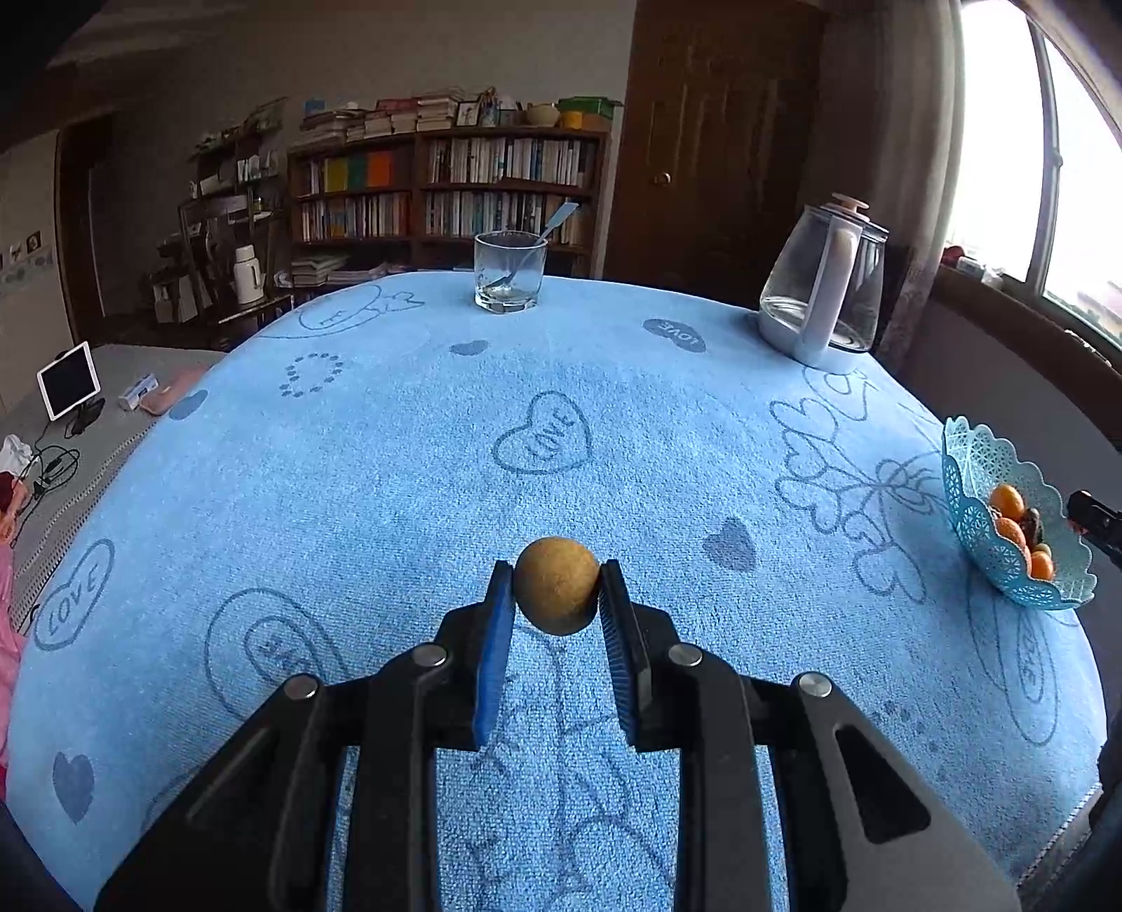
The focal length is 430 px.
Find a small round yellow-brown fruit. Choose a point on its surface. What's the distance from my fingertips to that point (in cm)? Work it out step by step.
Where the fingertips would meet: pixel (555, 575), depth ≈ 13.1 cm
Small round yellow-brown fruit: pixel (555, 571), depth ≈ 11.1 cm
Forward = object depth − fingertip depth = 11.1 − 13.1 = -2.0 cm
Right of the fingertips ≈ 0.0 cm
Down from the fingertips ≈ -0.6 cm
Distance = √(forward² + right² + down²) = √((-2.0)² + 0.0² + (-0.6)²) = 2.1 cm
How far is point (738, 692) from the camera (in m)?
0.064
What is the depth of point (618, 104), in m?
1.384
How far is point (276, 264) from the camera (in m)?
1.819
